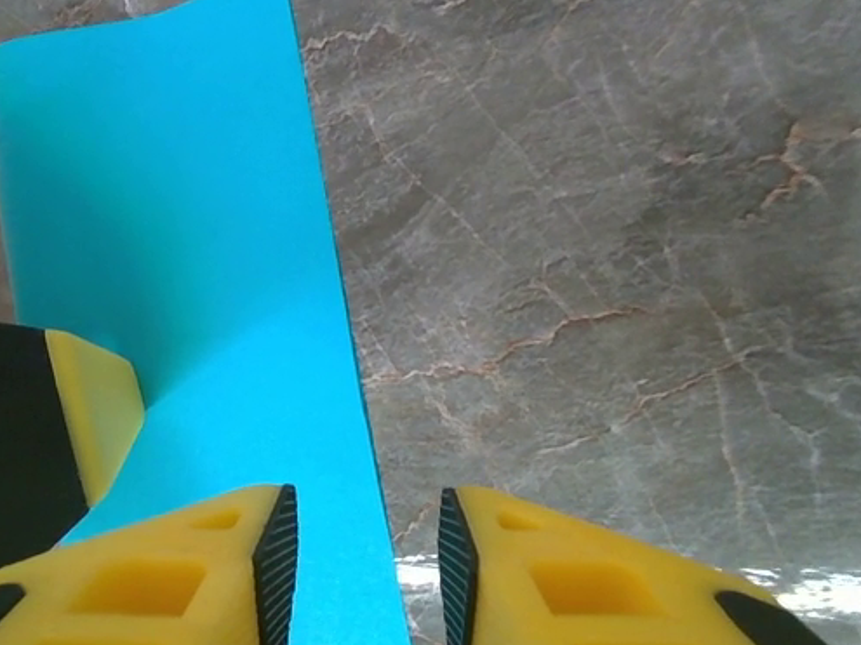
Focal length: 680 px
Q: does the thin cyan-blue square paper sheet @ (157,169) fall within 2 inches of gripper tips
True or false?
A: false
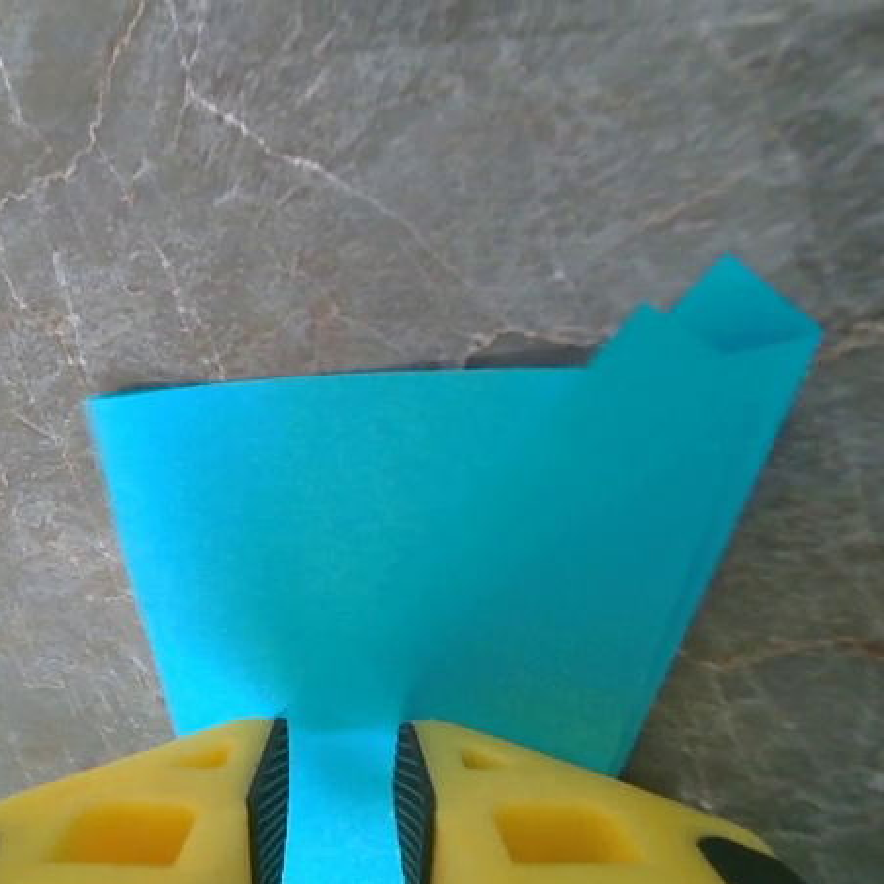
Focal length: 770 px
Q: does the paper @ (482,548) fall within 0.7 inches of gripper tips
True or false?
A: false
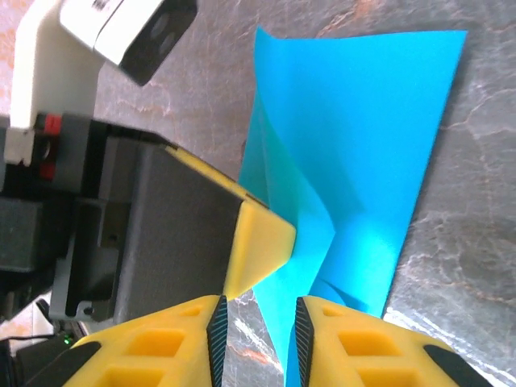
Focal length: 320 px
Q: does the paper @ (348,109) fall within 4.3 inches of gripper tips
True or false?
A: true
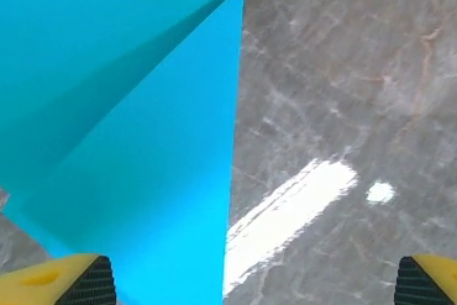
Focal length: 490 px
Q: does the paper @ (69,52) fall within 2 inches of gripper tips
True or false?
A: false
